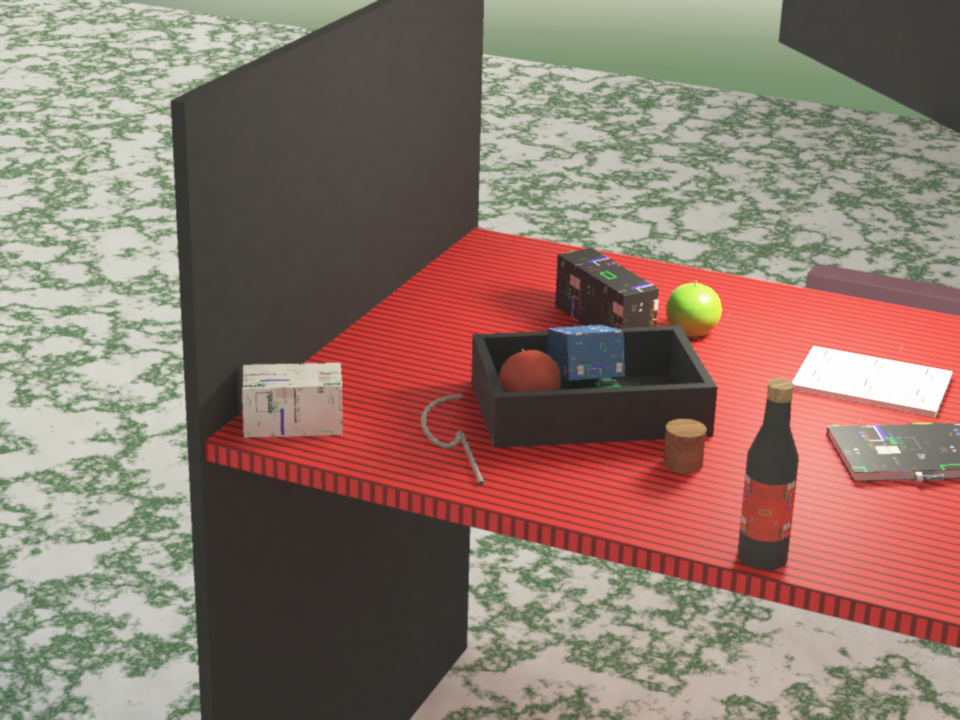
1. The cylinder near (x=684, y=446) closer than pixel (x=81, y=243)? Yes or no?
yes
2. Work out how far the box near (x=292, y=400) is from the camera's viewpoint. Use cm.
240 cm
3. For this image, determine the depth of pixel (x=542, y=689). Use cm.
341 cm
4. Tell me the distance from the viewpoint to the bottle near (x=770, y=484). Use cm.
210 cm
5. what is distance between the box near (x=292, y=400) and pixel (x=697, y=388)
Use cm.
54 cm
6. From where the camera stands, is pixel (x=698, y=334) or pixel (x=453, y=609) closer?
pixel (x=698, y=334)
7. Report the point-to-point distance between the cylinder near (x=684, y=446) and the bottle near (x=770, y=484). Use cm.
25 cm
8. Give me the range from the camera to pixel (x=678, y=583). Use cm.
375 cm
